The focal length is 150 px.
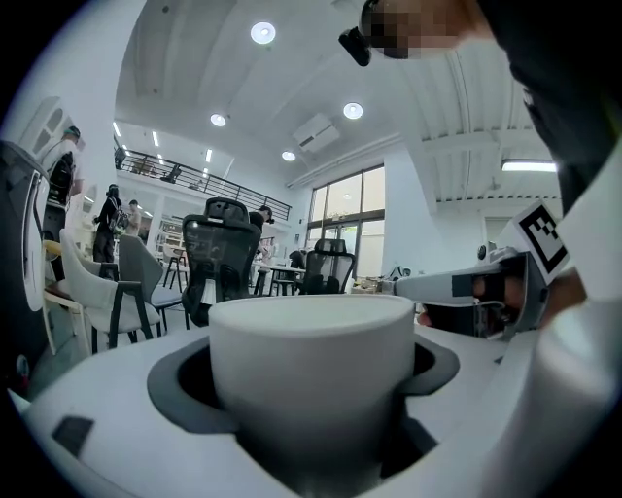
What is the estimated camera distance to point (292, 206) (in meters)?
6.601

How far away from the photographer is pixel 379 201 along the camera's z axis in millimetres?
4005

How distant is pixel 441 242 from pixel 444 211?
0.717m

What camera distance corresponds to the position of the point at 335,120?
3.628 m

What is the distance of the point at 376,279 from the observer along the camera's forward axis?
10.398 feet

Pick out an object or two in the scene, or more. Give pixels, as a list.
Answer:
- white cup [314, 374]

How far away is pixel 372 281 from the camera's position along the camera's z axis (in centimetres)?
325.8

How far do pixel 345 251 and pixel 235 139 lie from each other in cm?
643.4

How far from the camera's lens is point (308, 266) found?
5.028ft

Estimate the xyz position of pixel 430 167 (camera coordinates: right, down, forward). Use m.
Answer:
(1.773, -1.254, 1.704)

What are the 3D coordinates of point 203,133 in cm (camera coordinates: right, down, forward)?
(-408.9, -437.1, 386.4)

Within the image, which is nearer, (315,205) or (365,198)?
(365,198)

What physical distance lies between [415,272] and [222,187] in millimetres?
6792

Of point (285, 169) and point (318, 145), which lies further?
point (285, 169)

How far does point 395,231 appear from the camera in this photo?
10.967 ft

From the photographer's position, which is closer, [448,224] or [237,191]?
[448,224]

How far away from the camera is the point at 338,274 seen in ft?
4.568

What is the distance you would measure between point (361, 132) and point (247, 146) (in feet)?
14.540
